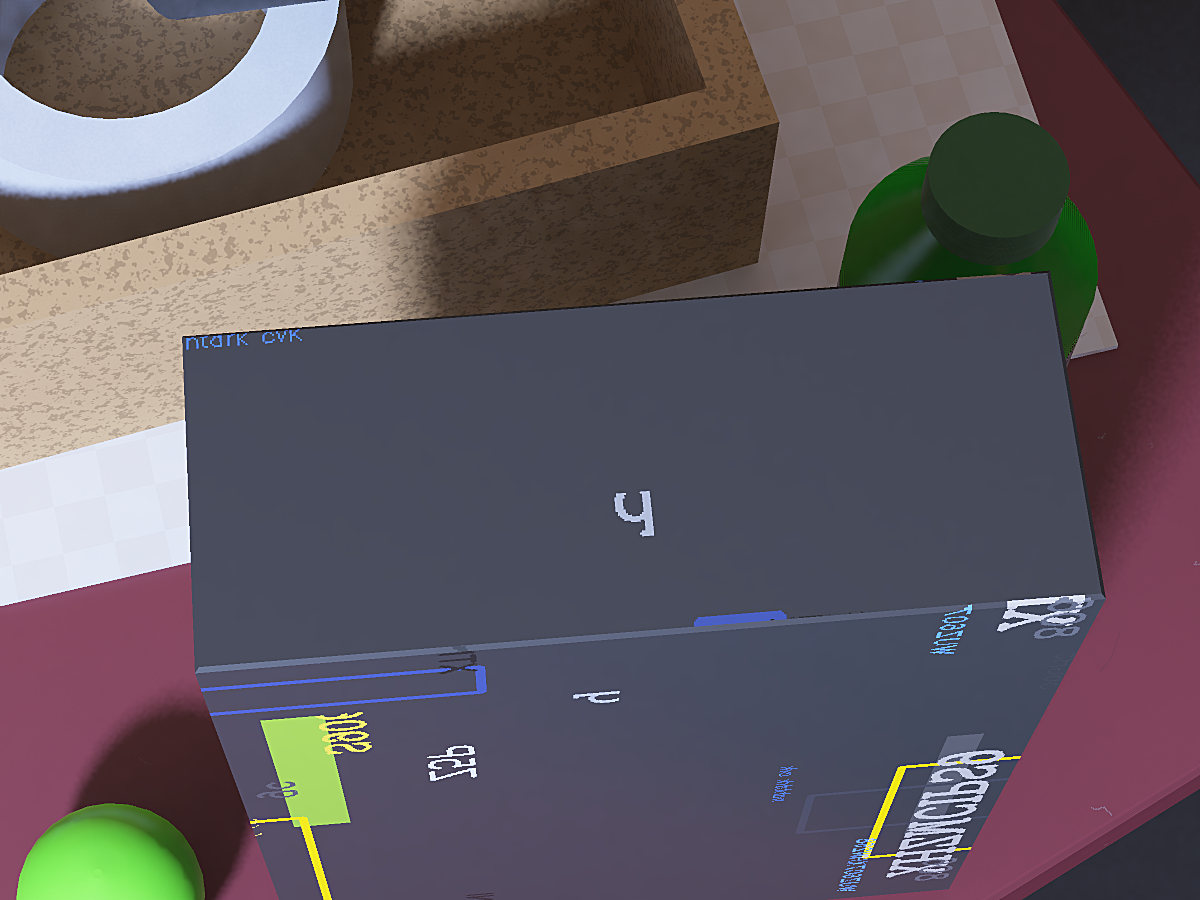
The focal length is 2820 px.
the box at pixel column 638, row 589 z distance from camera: 48.4 centimeters.
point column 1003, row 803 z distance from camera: 68.6 centimeters.
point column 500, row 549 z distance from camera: 48.6 centimeters.
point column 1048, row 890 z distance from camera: 148.2 centimeters.
